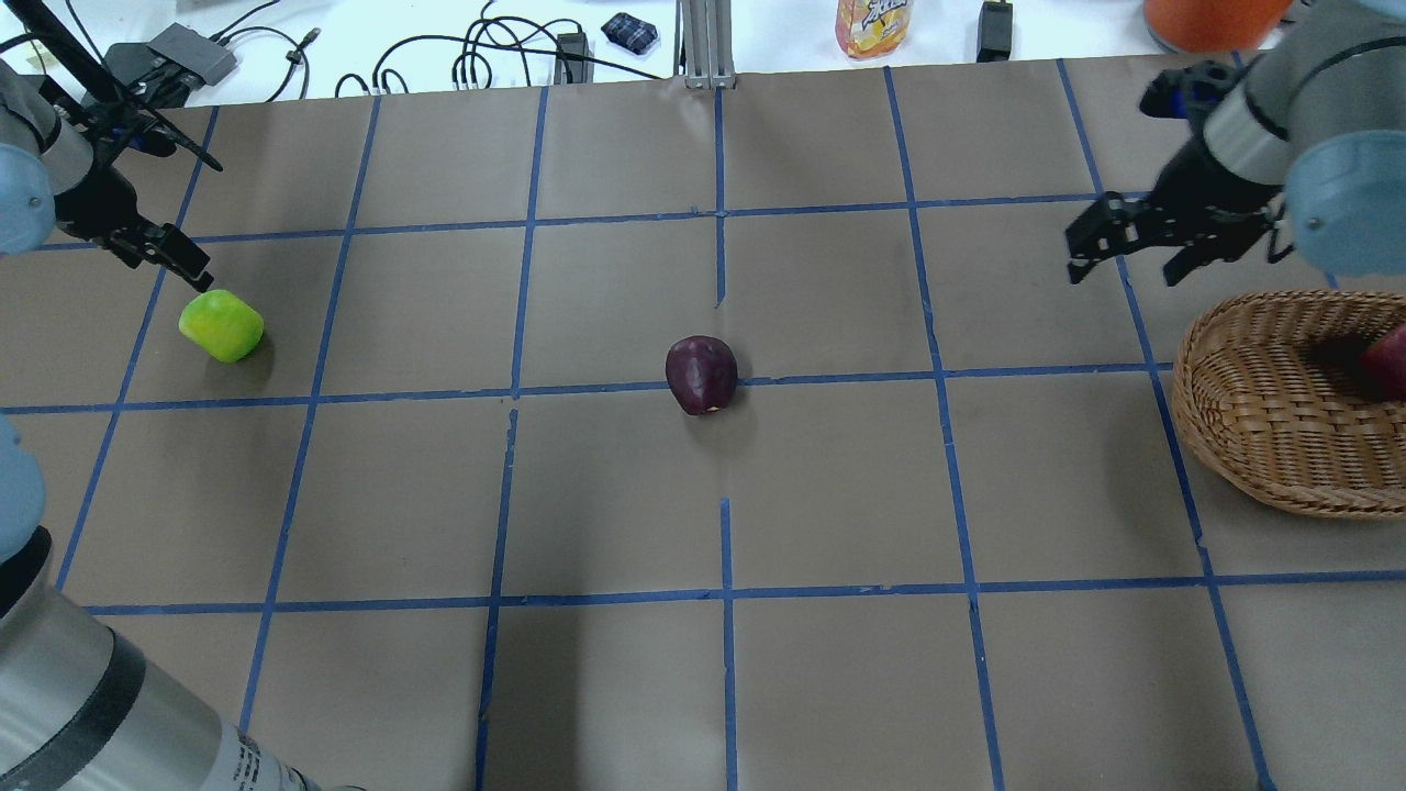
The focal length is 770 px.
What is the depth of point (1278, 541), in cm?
77.8
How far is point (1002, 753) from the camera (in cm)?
71.5
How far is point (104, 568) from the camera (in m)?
0.835
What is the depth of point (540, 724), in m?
0.745
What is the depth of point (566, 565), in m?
0.806
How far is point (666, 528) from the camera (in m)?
0.819
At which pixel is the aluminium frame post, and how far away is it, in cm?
(709, 60), 102.3 cm
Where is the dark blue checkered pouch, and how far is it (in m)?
(626, 31), 1.208 m
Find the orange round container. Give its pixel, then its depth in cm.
(1179, 25), 111.3 cm
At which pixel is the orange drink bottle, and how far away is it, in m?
(862, 29), 1.141 m
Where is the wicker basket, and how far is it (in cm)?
(1270, 419), 80.9 cm
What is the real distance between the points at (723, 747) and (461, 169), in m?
0.794
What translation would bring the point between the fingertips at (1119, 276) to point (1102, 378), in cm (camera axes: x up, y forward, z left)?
-9.0, 15.8, -6.6
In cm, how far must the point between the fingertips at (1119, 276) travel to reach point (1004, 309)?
20.3
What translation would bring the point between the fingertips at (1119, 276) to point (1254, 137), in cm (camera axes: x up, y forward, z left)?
6.1, -19.9, 1.8
